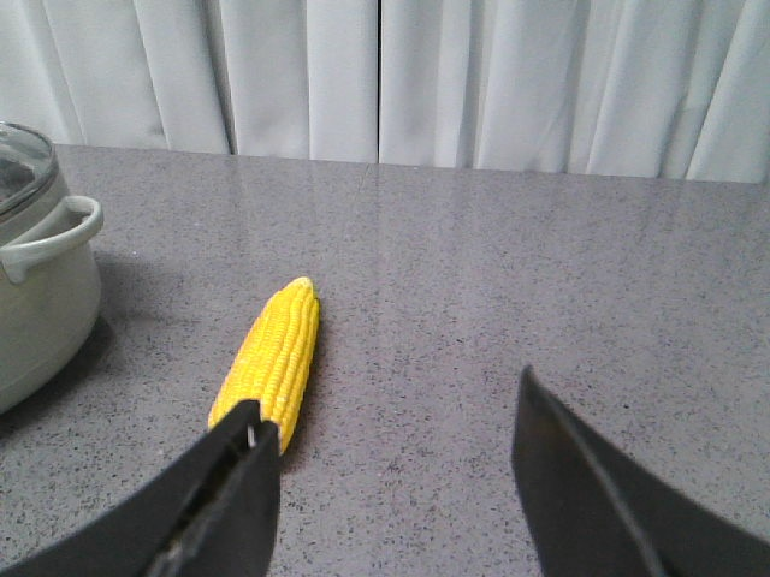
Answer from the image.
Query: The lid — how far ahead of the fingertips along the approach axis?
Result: About 33 centimetres.
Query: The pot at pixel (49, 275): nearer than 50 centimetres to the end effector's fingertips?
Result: Yep.
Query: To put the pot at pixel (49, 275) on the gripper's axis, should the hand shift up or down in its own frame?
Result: Down.
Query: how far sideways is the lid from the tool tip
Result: 26 centimetres to the left.
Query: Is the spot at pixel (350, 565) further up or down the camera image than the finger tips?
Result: Down.
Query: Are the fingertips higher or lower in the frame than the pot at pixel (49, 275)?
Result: Lower.
